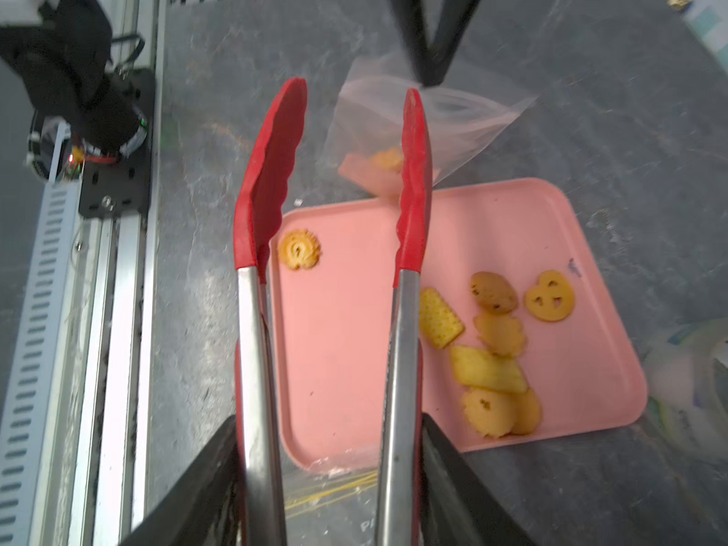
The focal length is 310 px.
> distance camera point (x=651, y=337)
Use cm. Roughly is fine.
31 centimetres.
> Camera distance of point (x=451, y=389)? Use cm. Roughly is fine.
28 centimetres.
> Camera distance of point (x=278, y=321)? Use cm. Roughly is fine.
28 centimetres.
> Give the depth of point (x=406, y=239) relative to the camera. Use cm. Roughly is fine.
10 centimetres.
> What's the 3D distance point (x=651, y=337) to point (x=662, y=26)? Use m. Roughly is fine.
0.41 metres.
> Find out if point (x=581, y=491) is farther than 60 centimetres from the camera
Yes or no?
No.
